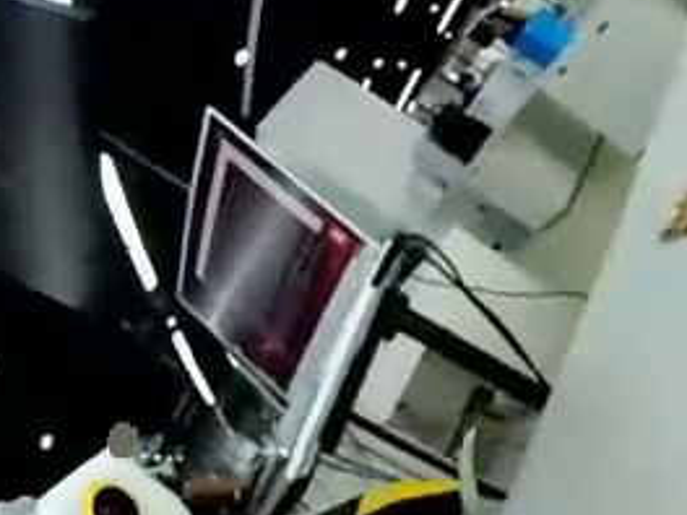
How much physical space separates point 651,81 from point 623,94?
0.187 metres

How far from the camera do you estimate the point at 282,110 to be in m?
4.975

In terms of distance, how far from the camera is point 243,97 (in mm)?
4640

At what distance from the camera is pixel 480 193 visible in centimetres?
401.1

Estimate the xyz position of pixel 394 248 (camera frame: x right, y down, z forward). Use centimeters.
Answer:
(4.6, -0.8, 49.8)

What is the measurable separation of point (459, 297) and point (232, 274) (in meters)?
1.462

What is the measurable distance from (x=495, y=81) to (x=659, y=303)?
326.5 centimetres

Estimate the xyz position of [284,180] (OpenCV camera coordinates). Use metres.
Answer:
(-0.060, -0.077, 0.550)

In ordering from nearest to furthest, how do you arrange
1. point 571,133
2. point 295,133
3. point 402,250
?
point 402,250
point 571,133
point 295,133

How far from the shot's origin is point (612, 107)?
273.7 centimetres

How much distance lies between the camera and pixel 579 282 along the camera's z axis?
8.816 feet

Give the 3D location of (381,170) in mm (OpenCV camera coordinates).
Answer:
(309, -756, 4758)

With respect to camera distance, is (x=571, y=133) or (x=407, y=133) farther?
(x=407, y=133)

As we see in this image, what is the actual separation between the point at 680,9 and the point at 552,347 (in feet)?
6.420

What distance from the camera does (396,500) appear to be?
7.19 inches

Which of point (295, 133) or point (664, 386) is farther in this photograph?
point (295, 133)

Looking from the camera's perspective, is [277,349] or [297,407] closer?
[297,407]

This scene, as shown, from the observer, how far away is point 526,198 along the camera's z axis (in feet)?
12.175

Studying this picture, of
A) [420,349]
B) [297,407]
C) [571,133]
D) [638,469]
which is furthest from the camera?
[571,133]

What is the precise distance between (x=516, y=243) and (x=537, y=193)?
816mm

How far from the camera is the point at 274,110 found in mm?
4967

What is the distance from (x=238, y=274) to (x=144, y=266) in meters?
4.136

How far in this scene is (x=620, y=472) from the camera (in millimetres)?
288
